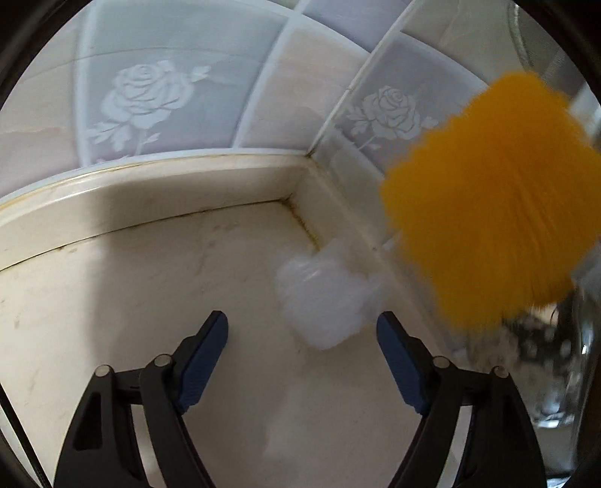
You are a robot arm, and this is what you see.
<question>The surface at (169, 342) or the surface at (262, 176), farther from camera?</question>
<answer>the surface at (262, 176)</answer>
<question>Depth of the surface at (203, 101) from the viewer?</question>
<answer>7.9 cm</answer>
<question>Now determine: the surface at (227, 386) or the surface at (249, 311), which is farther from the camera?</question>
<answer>the surface at (249, 311)</answer>
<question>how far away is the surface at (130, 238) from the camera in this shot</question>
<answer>10.4 cm</answer>
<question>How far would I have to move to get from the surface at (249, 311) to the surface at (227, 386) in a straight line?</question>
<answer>4.1 cm</answer>
